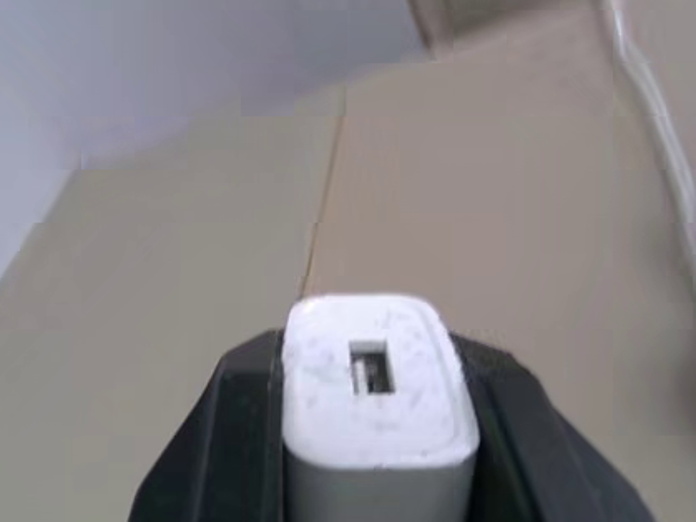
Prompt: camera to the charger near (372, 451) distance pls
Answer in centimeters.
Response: Roughly 7 cm

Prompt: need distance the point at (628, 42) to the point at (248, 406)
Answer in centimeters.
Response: Roughly 55 cm

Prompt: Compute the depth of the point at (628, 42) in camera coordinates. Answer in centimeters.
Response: Roughly 54 cm

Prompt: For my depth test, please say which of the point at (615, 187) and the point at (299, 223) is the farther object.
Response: The point at (299, 223)

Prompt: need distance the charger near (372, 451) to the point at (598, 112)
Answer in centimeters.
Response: Roughly 47 cm

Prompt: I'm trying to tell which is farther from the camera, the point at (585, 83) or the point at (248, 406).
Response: The point at (585, 83)

